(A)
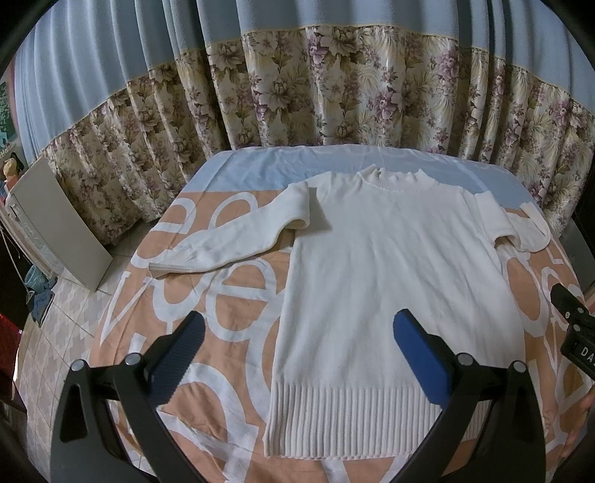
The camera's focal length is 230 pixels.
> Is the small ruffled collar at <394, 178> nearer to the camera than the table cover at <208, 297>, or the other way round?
Comparing the table cover at <208, 297> and the small ruffled collar at <394, 178>, the smaller distance from the camera belongs to the table cover.
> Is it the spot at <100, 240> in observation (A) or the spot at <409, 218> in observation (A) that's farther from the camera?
Of the spot at <100, 240> in observation (A) and the spot at <409, 218> in observation (A), the one with the larger depth is the spot at <100, 240> in observation (A).
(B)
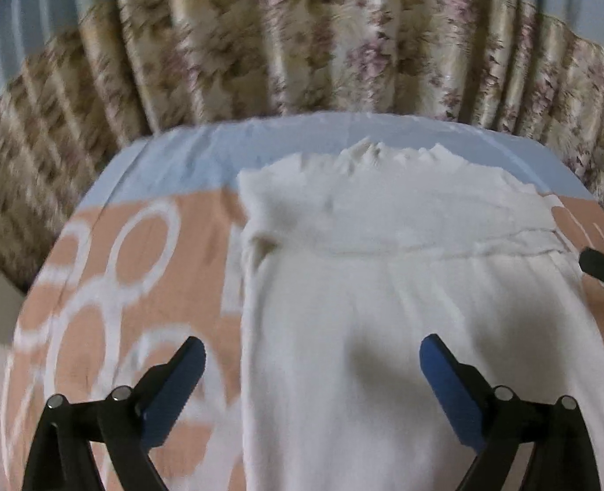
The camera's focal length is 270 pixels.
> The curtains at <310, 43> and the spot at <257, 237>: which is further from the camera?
Depth comparison of the curtains at <310, 43> and the spot at <257, 237>: the farther is the curtains at <310, 43>.
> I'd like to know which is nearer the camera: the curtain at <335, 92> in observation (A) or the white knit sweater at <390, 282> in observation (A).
Comparing the curtain at <335, 92> in observation (A) and the white knit sweater at <390, 282> in observation (A), the smaller distance from the camera belongs to the white knit sweater.
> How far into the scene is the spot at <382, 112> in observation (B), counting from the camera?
The spot at <382, 112> in observation (B) sits 24.0 inches from the camera.
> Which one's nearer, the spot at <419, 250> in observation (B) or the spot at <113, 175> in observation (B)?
Of the spot at <419, 250> in observation (B) and the spot at <113, 175> in observation (B), the shallower in depth is the spot at <419, 250> in observation (B).
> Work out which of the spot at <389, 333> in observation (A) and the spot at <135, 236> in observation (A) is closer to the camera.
Weighing the spot at <389, 333> in observation (A) against the spot at <135, 236> in observation (A) for camera distance, the nearer is the spot at <389, 333> in observation (A).
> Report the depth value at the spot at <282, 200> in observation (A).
The distance from the camera to the spot at <282, 200> in observation (A) is 16.9 inches.
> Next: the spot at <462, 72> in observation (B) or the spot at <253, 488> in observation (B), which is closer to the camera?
Looking at the spot at <462, 72> in observation (B) and the spot at <253, 488> in observation (B), the camera sits closer to the spot at <253, 488> in observation (B).
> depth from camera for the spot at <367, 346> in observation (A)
Measured from the camera, the spot at <367, 346> in observation (A) is 9.7 inches away.
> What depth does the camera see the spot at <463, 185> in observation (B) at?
From the lens, the spot at <463, 185> in observation (B) is about 12.5 inches away.
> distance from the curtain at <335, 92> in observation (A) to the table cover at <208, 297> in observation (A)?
The real-world distance between the curtain at <335, 92> in observation (A) and the table cover at <208, 297> in observation (A) is approximately 29.8 inches.
